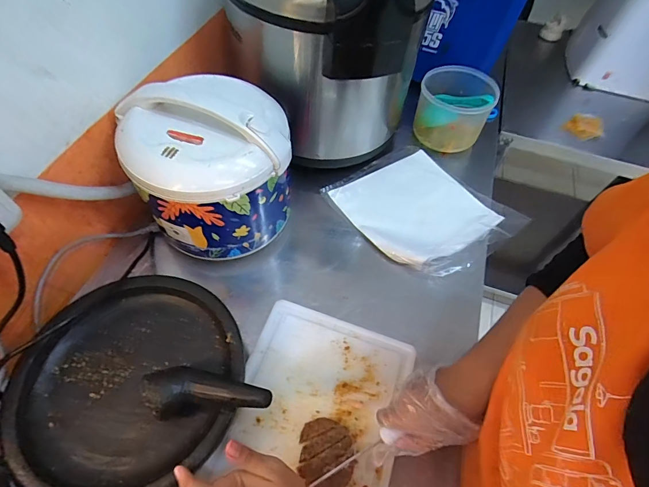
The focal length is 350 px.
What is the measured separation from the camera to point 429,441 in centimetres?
40.4

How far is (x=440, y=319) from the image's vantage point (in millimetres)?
606

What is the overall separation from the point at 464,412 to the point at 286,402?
0.248 meters

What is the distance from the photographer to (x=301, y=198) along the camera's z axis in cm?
74.3

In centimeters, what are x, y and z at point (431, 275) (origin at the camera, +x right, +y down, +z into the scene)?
(19.6, 5.8, 64.7)

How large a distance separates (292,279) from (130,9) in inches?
19.33

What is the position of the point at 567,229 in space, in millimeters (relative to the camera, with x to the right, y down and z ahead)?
(1115, -65, 1623)

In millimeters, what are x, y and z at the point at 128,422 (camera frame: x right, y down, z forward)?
(-258, 236, 466)

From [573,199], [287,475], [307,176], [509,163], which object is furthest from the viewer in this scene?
[509,163]

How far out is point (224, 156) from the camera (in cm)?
48.6

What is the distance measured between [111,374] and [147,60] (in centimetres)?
49.6

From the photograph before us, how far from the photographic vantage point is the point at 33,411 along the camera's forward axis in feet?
1.499

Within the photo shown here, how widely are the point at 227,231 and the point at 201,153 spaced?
0.419 feet

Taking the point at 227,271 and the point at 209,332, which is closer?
the point at 209,332

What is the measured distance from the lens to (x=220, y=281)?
25.56 inches

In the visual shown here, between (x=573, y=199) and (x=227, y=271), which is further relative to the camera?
(x=573, y=199)

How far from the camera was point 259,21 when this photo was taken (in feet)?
1.786

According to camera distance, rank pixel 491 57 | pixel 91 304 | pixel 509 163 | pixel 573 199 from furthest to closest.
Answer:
1. pixel 509 163
2. pixel 573 199
3. pixel 491 57
4. pixel 91 304

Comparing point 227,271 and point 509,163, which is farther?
point 509,163

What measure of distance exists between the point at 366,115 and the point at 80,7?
0.479 metres

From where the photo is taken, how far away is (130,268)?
62.9cm

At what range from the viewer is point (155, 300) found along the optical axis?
0.537 metres

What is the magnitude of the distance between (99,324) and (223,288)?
19.3 cm
